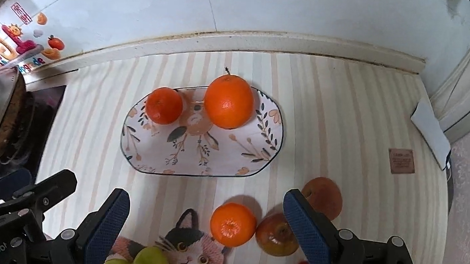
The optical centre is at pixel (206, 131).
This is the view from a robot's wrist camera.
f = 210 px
Give me the signed offset of the apple from the camera along each of the axes x forward, y left, z up, in centimeters. Answer: (22.6, -8.9, -13.0)
Using the camera axes x forward, y left, z up, what are the x, y, z coordinates of the mandarin in centimeters? Answer: (33.4, 6.7, 4.6)
